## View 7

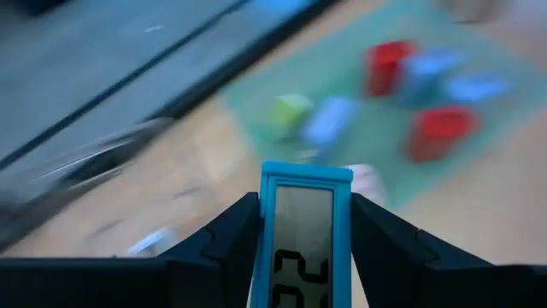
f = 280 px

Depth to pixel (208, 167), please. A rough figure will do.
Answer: 32cm.
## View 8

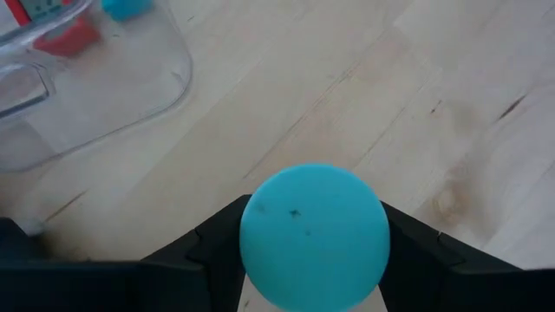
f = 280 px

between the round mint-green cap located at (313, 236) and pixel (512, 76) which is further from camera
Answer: Pixel (512, 76).
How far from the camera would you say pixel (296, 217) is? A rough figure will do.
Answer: 8cm.
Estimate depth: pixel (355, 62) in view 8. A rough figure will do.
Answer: 19cm.
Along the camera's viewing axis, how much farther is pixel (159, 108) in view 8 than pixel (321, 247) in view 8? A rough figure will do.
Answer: 11cm.
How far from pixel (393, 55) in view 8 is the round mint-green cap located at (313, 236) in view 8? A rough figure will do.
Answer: 16cm.
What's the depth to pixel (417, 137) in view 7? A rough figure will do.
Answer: 26cm.
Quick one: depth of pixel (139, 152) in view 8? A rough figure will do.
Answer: 18cm.
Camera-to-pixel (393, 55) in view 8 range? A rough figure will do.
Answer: 19cm.
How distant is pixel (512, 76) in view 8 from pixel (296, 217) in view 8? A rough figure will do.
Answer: 20cm.
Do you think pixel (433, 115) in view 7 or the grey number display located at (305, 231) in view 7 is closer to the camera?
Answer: The grey number display located at (305, 231) in view 7.
